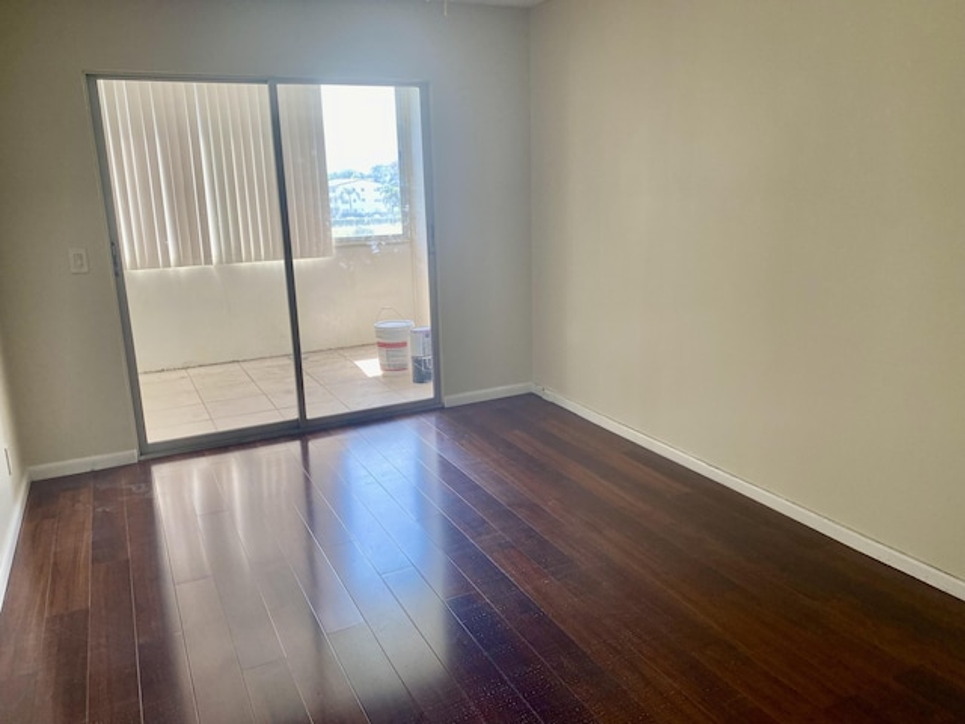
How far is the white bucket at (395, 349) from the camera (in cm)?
487.5
